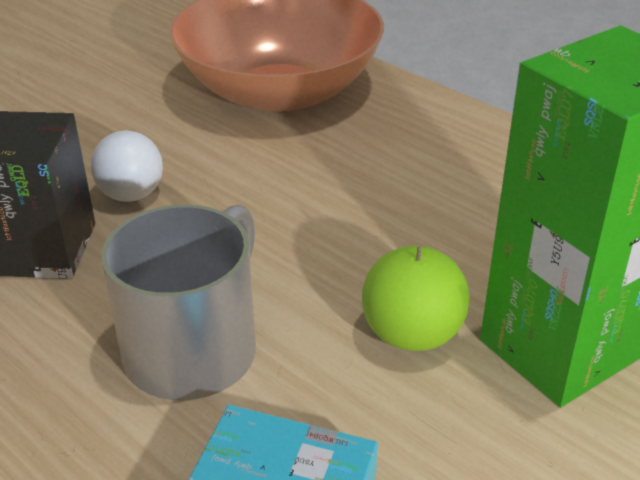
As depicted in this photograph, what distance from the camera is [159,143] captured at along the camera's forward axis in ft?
2.483

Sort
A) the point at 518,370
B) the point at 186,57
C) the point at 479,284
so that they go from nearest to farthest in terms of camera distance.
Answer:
the point at 518,370
the point at 479,284
the point at 186,57

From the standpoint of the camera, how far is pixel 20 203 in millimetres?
584

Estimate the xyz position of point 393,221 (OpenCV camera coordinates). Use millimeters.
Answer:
(54, -14, 671)

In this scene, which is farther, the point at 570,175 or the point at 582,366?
the point at 582,366

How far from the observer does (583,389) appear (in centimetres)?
53.4

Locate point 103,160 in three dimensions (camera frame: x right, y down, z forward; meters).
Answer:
(-0.156, -0.057, 0.659)

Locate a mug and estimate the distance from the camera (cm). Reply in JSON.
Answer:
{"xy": [189, 324], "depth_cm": 50.0}

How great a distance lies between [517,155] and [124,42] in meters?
0.539

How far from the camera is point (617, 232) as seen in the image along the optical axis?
45.9 centimetres

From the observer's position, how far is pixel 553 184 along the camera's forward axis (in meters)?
0.465

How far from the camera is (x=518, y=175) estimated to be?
486 mm

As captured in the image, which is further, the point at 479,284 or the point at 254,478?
the point at 479,284

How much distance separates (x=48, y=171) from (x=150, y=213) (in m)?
0.076

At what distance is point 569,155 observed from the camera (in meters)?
0.448

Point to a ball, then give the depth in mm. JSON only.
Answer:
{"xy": [126, 166], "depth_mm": 657}

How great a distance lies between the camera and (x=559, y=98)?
44.0 centimetres

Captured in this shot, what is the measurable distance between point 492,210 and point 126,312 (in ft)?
0.989

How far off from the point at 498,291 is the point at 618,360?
0.272 feet
